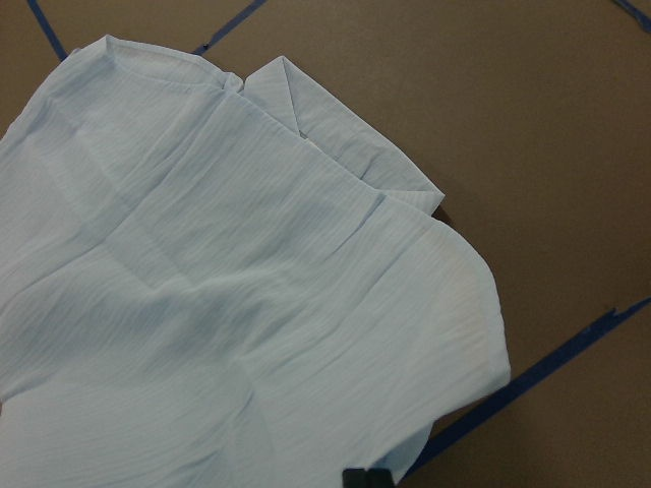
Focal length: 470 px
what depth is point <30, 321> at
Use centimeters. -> Around 41.5 centimeters.
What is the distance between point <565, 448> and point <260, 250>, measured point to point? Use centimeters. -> I'd say 24.9 centimeters.
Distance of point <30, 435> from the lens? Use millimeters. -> I'd say 388 millimeters.
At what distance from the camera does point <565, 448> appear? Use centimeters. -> Somewhere near 28.8 centimeters.
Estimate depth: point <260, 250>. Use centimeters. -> The depth is 37.7 centimeters.
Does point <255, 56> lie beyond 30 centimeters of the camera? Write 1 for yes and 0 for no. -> 1
